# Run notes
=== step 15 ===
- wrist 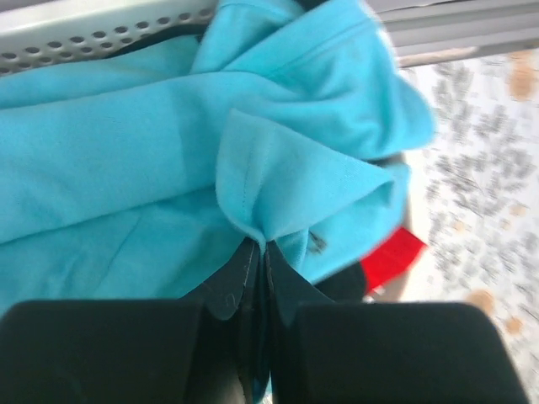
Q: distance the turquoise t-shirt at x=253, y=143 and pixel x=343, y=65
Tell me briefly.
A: Straight line: 0.065 m.
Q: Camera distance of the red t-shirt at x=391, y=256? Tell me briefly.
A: It's 0.202 m away.
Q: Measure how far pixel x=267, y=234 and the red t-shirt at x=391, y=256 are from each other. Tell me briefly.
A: Best guess: 0.105 m.
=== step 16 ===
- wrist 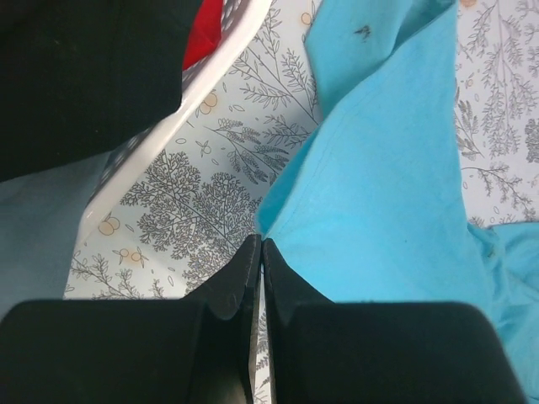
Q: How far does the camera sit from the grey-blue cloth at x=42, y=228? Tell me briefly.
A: 0.144 m from the camera.
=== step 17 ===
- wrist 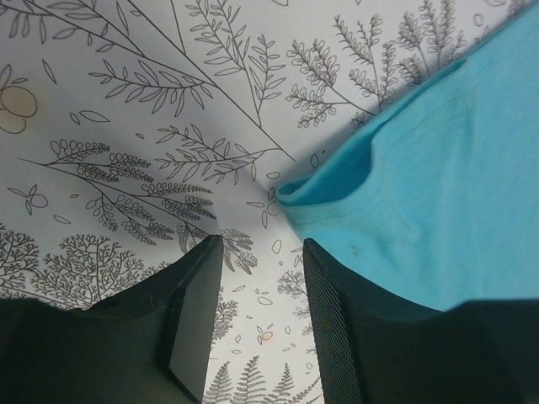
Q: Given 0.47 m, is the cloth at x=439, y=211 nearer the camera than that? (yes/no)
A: yes
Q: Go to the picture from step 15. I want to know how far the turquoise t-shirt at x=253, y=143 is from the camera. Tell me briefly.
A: 0.137 m.
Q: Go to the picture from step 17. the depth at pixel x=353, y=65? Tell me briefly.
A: About 0.136 m from the camera.
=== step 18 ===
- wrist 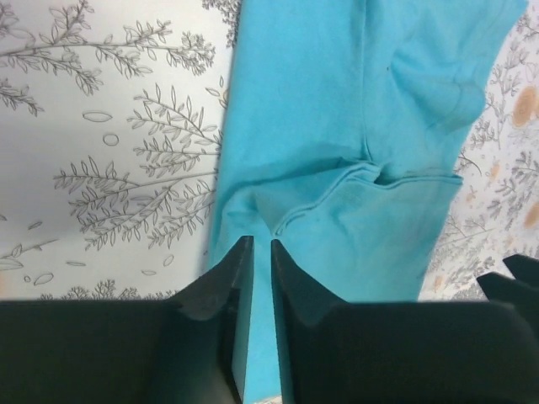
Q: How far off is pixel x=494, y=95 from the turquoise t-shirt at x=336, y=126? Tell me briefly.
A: Best guess: 0.190 m.
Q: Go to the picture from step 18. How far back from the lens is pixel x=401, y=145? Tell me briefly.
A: Approximately 0.219 m.
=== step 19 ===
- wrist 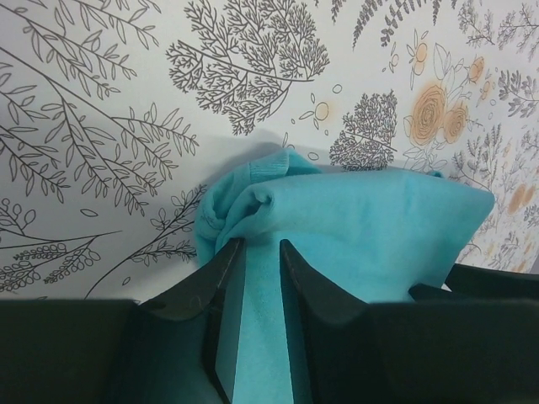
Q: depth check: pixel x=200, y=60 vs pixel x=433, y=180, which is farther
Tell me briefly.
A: pixel x=433, y=180
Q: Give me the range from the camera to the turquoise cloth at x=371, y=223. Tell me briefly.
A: Roughly 0.191 m from the viewpoint.
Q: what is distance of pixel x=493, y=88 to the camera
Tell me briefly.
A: Somewhere near 0.256 m.
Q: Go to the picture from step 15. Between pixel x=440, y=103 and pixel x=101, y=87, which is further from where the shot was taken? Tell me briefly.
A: Pixel x=440, y=103.
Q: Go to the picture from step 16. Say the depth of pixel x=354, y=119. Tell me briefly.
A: About 0.260 m.
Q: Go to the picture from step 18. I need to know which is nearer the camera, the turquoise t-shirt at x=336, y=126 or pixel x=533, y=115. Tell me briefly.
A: The nearer one is the turquoise t-shirt at x=336, y=126.
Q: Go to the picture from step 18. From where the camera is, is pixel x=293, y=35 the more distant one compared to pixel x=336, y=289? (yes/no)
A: no
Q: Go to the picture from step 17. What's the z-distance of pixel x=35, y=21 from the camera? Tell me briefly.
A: I'd estimate 0.097 m.
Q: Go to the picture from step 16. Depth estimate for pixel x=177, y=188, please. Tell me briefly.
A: Roughly 0.248 m from the viewpoint.
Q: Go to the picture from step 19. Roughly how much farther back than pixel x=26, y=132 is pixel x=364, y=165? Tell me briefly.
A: It's 0.099 m farther away.
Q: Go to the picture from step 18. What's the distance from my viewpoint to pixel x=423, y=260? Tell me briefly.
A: Close to 0.292 m.
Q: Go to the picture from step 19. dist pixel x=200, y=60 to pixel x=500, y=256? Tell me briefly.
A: Approximately 0.471 m.
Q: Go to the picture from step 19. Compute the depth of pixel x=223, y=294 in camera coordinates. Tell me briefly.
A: Looks like 0.083 m.
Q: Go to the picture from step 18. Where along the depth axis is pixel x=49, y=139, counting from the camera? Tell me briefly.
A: Its depth is about 0.138 m.
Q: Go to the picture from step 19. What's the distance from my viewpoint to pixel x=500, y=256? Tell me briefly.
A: That's 0.429 m.
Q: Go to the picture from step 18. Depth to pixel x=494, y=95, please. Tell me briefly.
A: Estimated at 0.291 m.
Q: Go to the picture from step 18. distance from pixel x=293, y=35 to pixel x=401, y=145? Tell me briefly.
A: About 0.102 m, straight-line.
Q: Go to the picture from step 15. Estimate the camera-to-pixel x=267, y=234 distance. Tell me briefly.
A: Roughly 0.134 m.
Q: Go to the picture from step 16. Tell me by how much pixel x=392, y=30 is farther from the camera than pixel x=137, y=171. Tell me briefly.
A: Something like 0.101 m.
